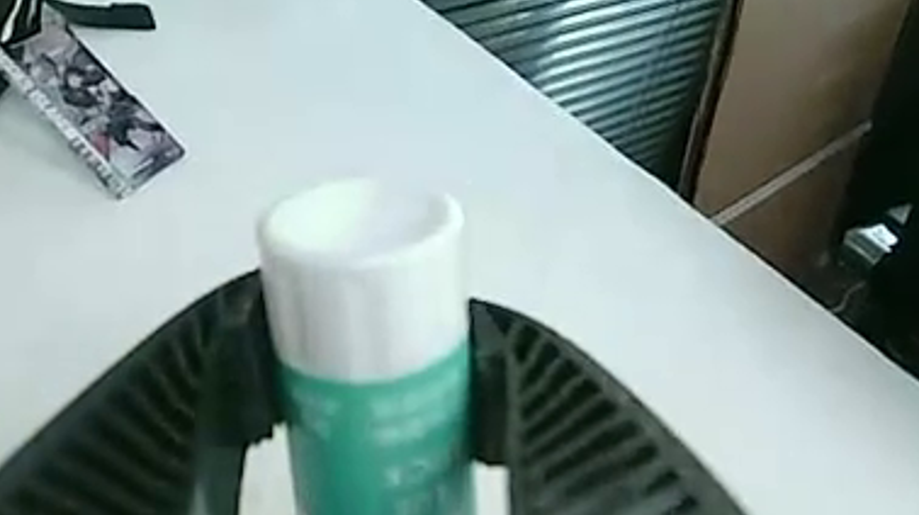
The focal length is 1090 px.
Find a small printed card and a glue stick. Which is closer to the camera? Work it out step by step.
Small printed card: pixel (110, 129), depth ≈ 54.9 cm
Glue stick: pixel (358, 256), depth ≈ 11.3 cm
Compare the depths: 11.3 < 54.9
Answer: glue stick
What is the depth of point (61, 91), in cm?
54.7
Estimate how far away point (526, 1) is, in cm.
113.4
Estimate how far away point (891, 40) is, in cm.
144.7
